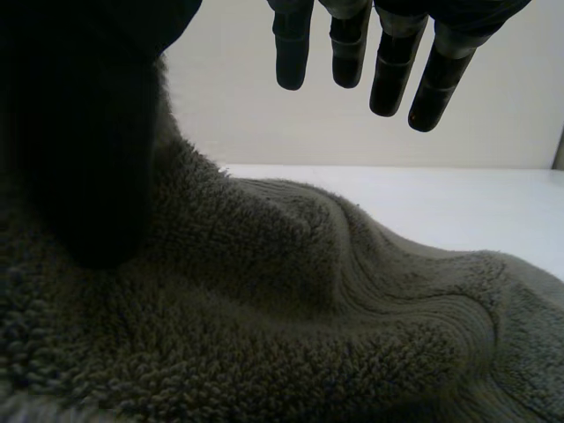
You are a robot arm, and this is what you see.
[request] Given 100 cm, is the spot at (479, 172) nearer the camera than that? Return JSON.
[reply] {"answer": true}
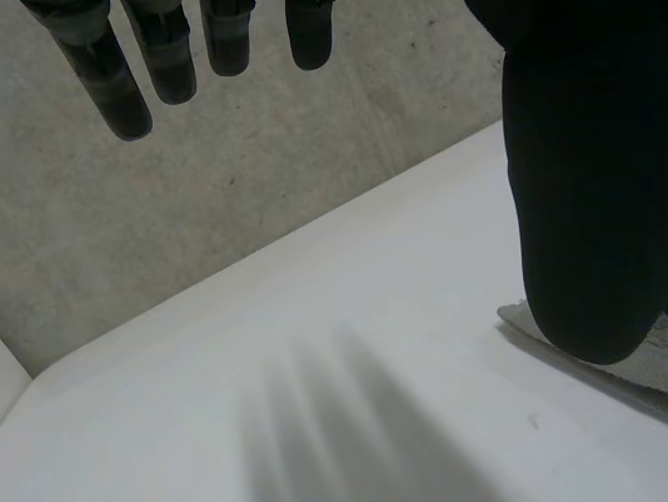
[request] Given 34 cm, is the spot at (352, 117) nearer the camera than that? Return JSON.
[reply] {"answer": false}
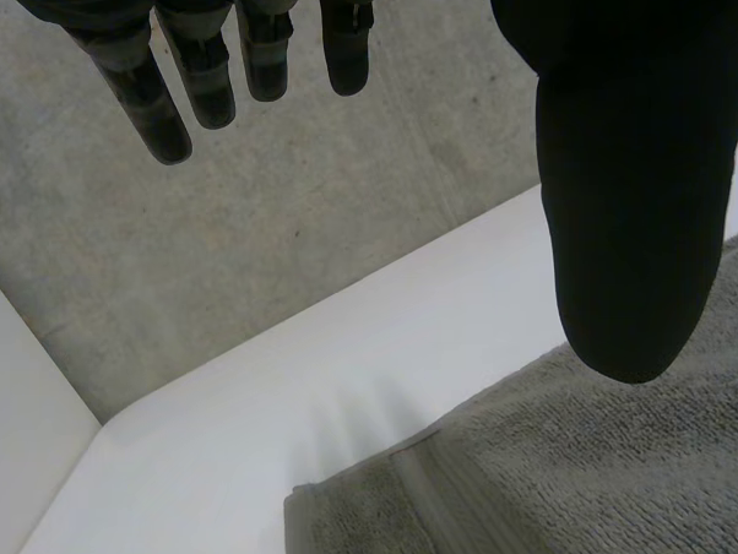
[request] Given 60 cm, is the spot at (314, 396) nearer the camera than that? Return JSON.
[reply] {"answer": true}
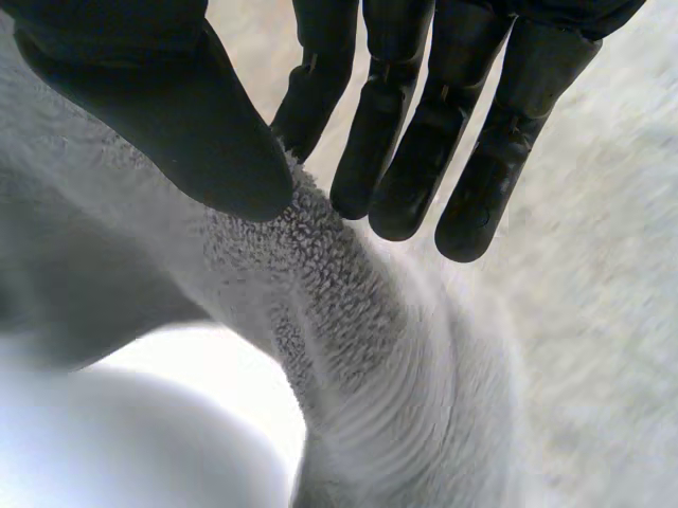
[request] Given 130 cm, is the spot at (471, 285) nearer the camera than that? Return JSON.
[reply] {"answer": true}
